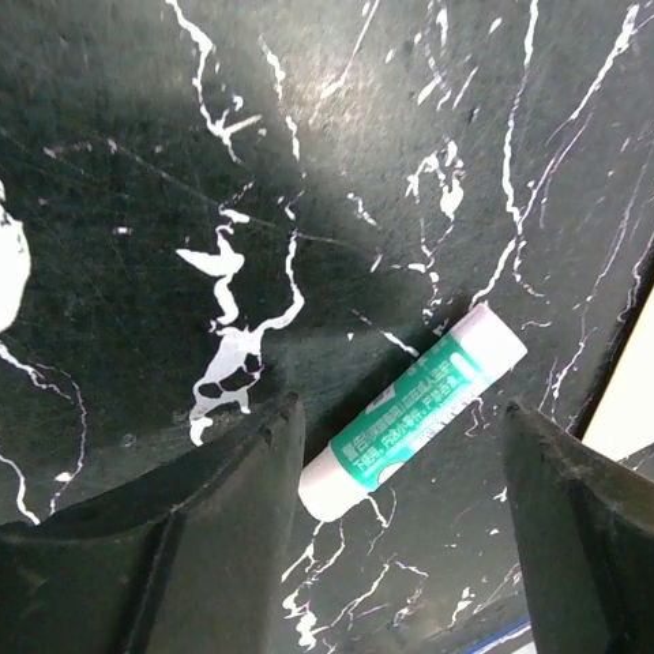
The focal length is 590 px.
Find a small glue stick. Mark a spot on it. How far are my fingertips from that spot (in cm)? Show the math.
Where the fingertips would meet: at (399, 403), depth ≈ 14.9 cm
Small glue stick: at (477, 350), depth ≈ 16.5 cm
Ahead = object depth - fingertip depth = 16.5 - 14.9 = 1.6 cm
Right of the fingertips ≈ 2.2 cm
Down from the fingertips ≈ -1.3 cm
Distance = √(ahead² + right² + down²) = √(1.6² + 2.2² + (-1.3)²) = 3.0 cm
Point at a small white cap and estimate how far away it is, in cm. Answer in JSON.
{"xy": [333, 491], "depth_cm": 17.3}
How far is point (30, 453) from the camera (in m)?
0.127
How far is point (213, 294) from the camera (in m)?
0.126
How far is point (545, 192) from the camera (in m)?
0.158
